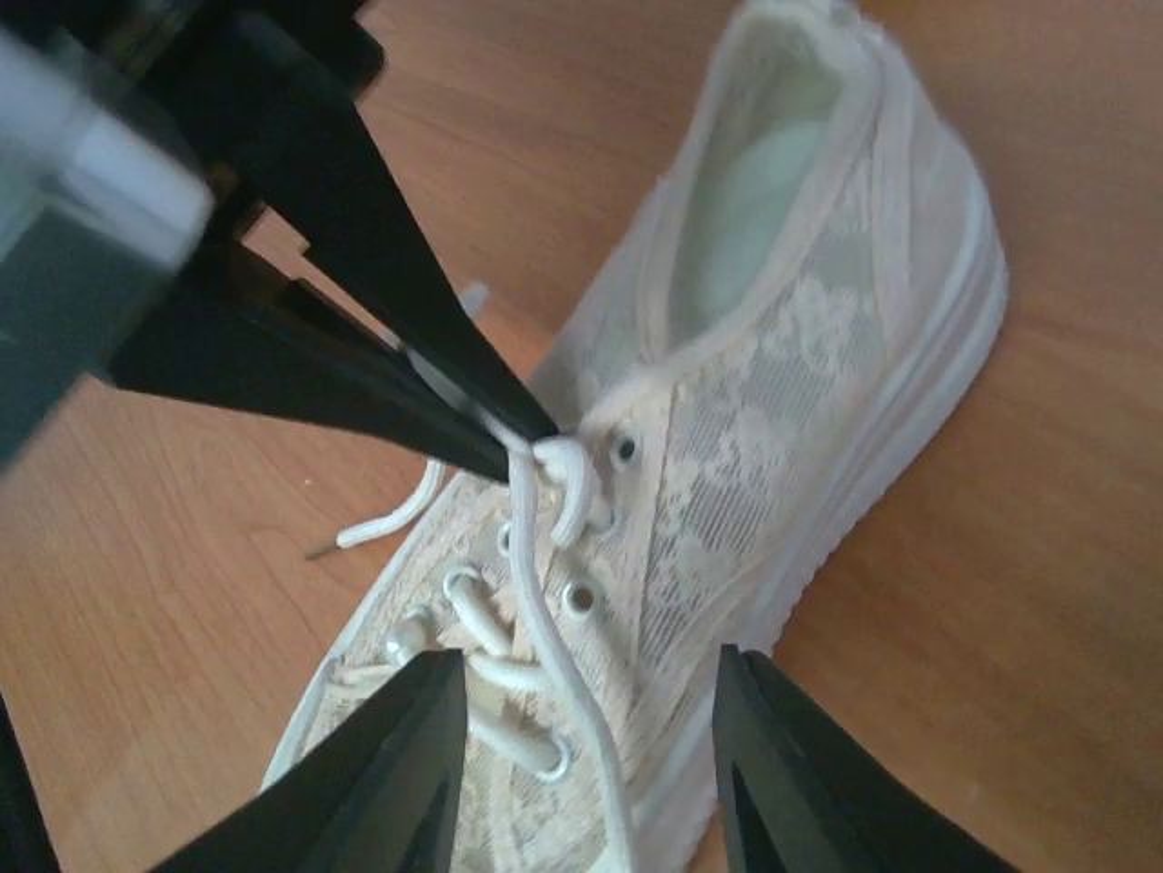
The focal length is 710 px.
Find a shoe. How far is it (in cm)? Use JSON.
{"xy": [789, 319], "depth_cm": 12.8}
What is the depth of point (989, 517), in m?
0.16
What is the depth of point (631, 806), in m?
0.13
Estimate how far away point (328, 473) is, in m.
0.25
